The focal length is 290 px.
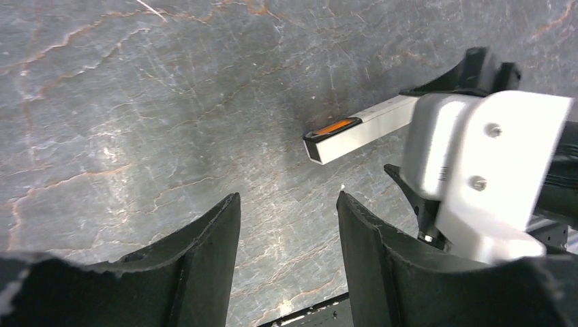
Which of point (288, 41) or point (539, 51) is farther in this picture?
point (539, 51)

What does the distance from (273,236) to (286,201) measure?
0.120 feet

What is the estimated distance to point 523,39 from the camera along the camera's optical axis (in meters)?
0.381

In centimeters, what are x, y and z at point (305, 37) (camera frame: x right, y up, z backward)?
(1.1, 11.7, -27.0)

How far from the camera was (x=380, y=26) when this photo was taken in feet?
0.976

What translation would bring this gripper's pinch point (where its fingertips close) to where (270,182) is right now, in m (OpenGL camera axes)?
(-0.020, 0.002, -0.128)

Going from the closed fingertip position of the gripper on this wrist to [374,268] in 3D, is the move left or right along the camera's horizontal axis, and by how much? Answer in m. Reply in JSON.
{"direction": "right", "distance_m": 0.026}

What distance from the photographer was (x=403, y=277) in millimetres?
63

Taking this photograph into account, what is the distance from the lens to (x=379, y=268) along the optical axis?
80 mm

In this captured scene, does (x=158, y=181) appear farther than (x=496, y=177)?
Yes

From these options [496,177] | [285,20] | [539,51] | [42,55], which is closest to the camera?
[496,177]

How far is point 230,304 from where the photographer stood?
0.281 metres

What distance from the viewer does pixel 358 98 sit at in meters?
0.300

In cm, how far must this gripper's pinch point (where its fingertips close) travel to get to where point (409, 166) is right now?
6.0

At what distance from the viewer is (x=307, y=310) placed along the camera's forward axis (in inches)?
12.39

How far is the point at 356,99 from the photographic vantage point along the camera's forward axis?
30.0 cm

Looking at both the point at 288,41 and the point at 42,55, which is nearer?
the point at 42,55

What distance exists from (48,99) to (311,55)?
211 mm

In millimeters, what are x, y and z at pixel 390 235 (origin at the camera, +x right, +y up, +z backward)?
(31, -23, -92)

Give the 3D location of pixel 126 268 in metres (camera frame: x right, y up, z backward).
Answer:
(-0.035, -0.022, -0.060)

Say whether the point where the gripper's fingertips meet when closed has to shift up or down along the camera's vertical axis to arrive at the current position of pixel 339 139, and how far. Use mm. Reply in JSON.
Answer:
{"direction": "up", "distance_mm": 41}

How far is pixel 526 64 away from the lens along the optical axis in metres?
0.390

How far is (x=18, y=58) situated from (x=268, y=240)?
23.6cm

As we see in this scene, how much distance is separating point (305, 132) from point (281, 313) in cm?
18.8

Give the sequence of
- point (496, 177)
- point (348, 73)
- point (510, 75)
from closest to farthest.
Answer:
point (496, 177), point (510, 75), point (348, 73)

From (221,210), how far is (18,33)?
0.204 m

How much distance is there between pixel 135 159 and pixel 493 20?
16.77 inches
